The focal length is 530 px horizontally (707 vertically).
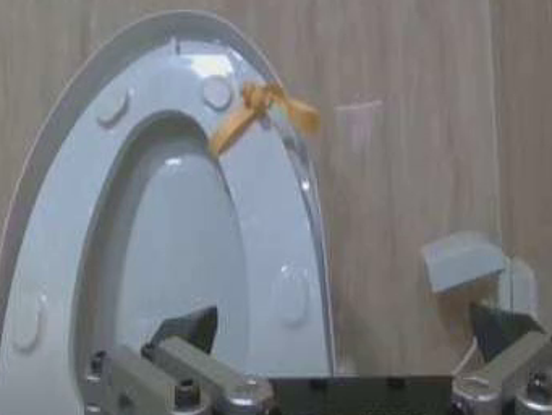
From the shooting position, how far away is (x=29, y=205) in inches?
26.57

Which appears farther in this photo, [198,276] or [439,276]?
[439,276]

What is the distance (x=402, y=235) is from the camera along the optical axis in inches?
36.13

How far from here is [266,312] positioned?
1.914 feet

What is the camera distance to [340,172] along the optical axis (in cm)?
93.0

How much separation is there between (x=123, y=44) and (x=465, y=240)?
22.27 inches

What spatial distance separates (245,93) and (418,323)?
0.475m

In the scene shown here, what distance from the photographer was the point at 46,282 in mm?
644

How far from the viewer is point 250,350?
582 mm

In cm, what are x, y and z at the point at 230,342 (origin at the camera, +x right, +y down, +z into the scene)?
(-5.3, 11.9, 64.4)

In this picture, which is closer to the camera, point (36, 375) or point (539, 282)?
point (36, 375)

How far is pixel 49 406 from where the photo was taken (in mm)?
612

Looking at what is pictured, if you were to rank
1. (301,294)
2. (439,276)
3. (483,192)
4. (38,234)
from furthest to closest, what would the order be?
(483,192)
(439,276)
(38,234)
(301,294)

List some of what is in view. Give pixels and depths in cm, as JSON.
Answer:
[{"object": "lid", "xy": [151, 250], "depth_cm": 67.4}]

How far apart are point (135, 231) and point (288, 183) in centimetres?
20.8

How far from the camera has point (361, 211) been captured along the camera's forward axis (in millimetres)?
927

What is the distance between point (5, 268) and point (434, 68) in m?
0.691

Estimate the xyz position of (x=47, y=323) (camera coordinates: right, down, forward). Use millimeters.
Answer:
(-259, 97, 632)
